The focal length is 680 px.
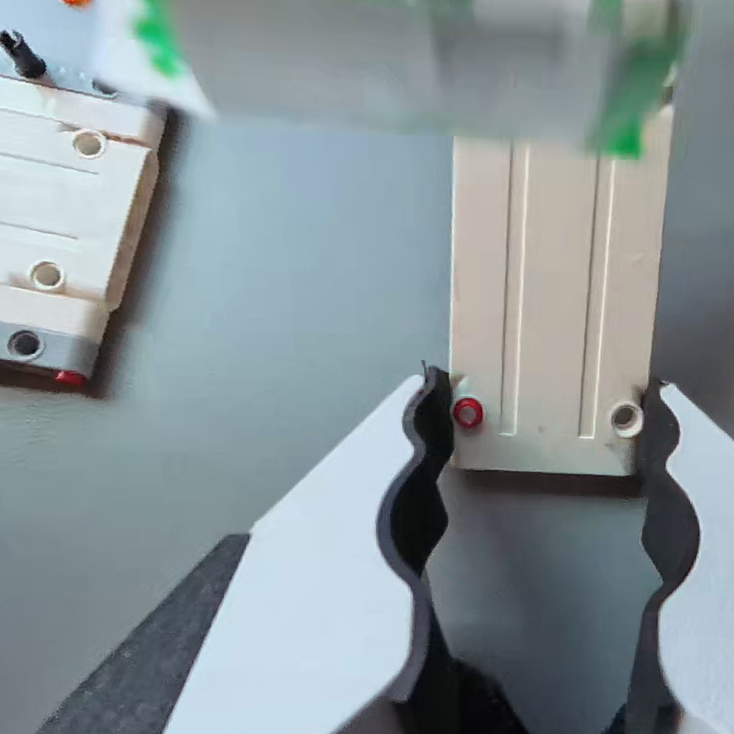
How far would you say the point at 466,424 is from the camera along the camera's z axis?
137 mm

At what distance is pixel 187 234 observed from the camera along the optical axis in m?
0.180

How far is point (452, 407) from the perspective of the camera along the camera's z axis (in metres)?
0.138

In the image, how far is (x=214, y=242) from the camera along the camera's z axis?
0.583ft

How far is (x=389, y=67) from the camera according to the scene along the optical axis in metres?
0.063
